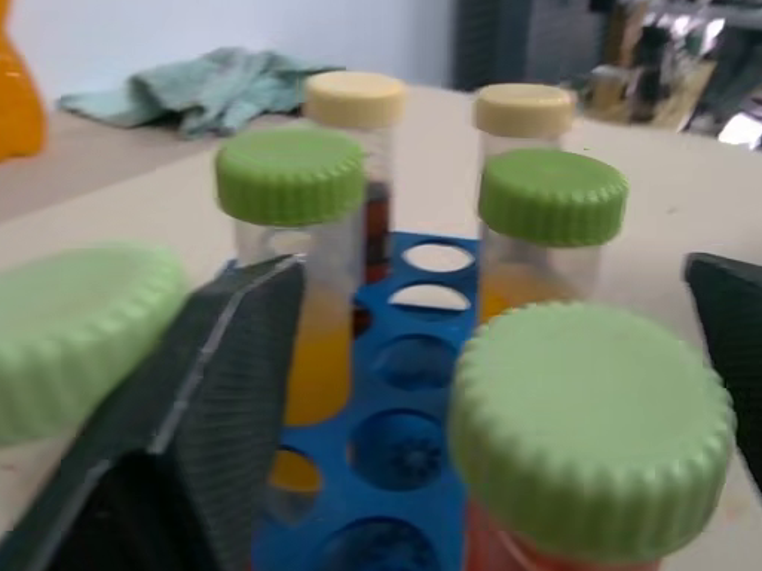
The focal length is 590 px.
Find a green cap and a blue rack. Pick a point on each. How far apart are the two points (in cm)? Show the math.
Green cap: pixel (591, 423), depth ≈ 6.2 cm
Blue rack: pixel (383, 519), depth ≈ 13.0 cm
Offset in the image plane ≈ 5.4 cm
Depth offset = 13.0 − 6.2 = 6.8 cm
Straight-line distance = √(offset in the image plane² + depth offset²) = √(5.4² + 6.8²) = 8.7 cm
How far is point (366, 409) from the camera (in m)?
0.158
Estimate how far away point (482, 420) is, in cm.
6.3
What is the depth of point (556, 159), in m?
0.135
